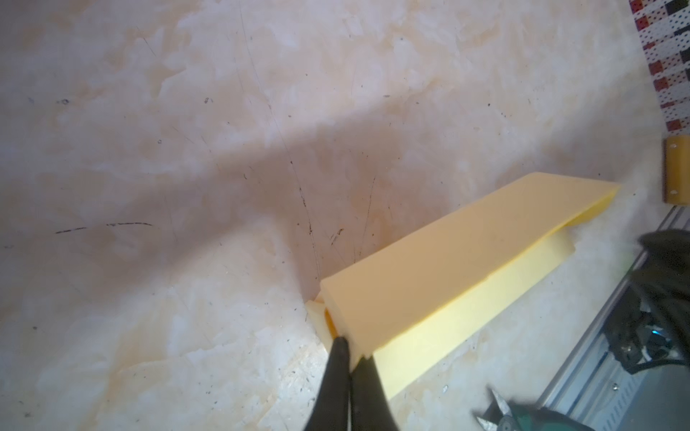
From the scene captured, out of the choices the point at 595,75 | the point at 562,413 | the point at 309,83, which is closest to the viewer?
the point at 309,83

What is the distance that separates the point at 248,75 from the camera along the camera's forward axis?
0.608 feet

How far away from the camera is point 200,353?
168 mm

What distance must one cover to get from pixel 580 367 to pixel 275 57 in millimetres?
482

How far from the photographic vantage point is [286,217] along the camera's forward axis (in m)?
0.19

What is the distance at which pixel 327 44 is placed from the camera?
0.21 meters

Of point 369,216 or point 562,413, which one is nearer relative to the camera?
point 369,216

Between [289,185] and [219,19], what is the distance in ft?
0.41

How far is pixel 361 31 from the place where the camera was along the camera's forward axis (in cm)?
22.0

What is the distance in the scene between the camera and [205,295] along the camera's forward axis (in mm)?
171

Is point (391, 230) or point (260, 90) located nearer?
point (260, 90)

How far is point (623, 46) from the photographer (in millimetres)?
381

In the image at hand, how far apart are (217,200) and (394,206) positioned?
14.6 cm

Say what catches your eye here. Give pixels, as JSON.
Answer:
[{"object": "paper box", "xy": [429, 283]}]

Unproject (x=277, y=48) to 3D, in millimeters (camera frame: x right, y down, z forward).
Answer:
(-58, -123, 194)

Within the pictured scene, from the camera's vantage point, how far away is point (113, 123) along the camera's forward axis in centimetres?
15.6

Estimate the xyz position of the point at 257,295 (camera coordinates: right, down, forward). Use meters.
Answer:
(-0.069, 0.058, 0.182)

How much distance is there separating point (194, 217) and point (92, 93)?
3.64 inches
